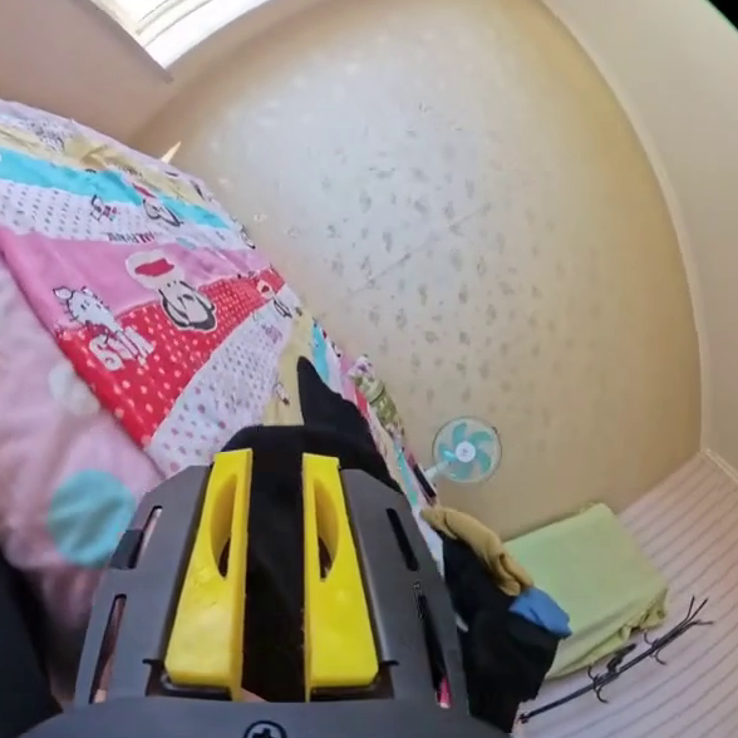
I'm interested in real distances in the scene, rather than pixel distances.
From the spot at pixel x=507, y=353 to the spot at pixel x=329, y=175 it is 1398 millimetres.
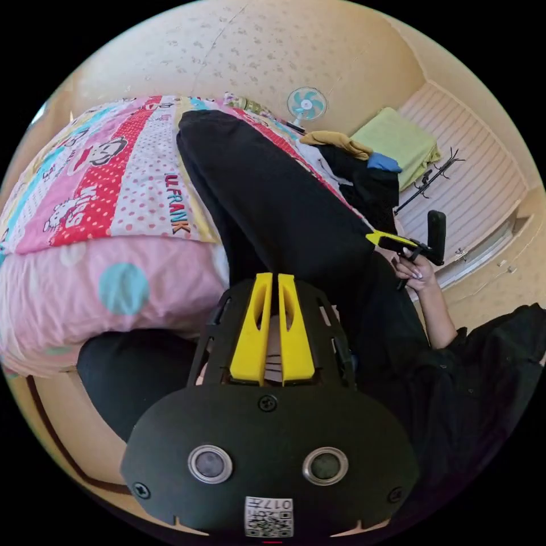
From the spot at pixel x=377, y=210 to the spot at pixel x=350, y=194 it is 156 millimetres.
